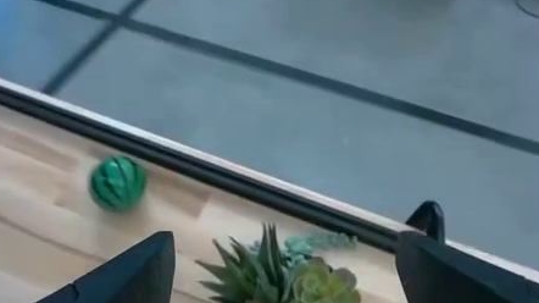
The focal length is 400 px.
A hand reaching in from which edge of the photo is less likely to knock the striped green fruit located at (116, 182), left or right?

Right.

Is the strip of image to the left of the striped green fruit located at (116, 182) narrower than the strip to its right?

Yes.

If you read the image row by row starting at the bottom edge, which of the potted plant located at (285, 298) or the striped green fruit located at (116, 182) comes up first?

The potted plant.

